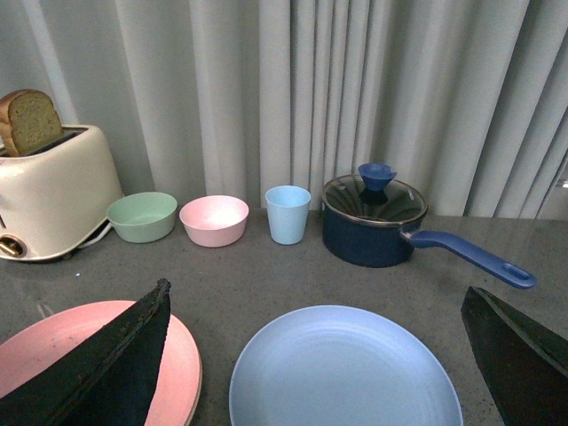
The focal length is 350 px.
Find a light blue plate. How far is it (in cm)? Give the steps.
Location: (346, 374)
Opposite edges: (235, 365), (441, 365)
Apparent span = 441 − 235 = 206 px
Real span ≈ 21.7 cm
Distance = focal length × real span / apparent span = 350 × 21.7 / 206 = 36.9 cm
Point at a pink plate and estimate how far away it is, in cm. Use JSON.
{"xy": [191, 367], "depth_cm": 35.9}
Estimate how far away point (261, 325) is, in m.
0.447
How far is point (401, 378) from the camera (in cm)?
37.9
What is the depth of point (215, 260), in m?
0.558
